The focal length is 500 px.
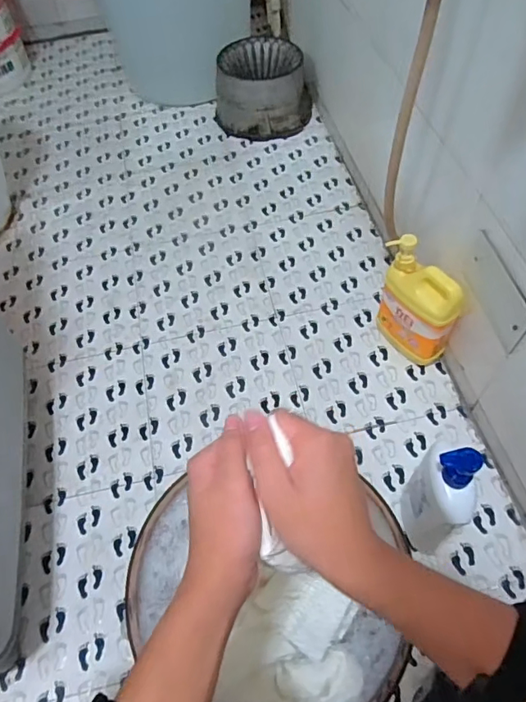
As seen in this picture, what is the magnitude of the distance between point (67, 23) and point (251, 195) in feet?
3.966

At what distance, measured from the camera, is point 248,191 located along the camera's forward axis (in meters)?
1.328

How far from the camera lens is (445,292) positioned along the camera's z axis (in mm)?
841

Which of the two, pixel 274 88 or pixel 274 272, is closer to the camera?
pixel 274 272

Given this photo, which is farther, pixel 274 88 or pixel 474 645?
pixel 274 88

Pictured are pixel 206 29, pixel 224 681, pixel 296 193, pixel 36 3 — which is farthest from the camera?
pixel 36 3

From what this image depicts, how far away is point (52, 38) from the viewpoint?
190.3 centimetres

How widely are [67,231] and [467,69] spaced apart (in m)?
0.988

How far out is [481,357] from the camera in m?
0.867

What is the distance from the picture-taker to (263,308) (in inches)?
43.91

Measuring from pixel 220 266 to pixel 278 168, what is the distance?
38.5 cm

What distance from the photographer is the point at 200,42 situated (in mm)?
1519

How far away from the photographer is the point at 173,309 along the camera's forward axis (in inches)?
44.38

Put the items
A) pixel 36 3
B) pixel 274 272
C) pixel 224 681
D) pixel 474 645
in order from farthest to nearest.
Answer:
pixel 36 3 → pixel 274 272 → pixel 224 681 → pixel 474 645

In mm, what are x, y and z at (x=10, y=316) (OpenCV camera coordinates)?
(-588, -79, 1154)

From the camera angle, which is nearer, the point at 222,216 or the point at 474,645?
the point at 474,645

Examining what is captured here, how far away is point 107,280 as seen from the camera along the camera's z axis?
1189 millimetres

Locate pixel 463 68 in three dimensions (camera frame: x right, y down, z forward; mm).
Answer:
(295, -416, 732)

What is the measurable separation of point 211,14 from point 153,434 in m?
1.276

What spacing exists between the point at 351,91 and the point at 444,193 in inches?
19.16

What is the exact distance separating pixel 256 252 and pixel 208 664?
1004 millimetres

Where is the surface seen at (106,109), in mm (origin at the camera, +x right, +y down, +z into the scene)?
(-504, -780, 1603)

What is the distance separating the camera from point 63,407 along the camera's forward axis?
100.8 cm
